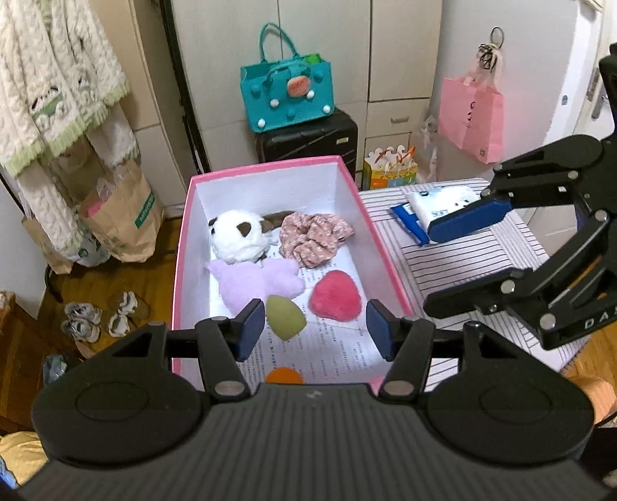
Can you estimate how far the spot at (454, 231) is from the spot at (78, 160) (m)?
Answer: Approximately 1.413 metres
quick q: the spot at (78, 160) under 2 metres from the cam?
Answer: Yes
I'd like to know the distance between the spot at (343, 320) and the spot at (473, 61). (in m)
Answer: Approximately 1.128 metres
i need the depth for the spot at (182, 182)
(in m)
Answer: Approximately 1.271 metres
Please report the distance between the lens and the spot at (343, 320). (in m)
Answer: Approximately 0.326 metres
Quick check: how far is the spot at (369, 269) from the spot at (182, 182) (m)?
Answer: Approximately 1.209 metres
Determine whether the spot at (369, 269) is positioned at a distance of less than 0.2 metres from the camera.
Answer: No
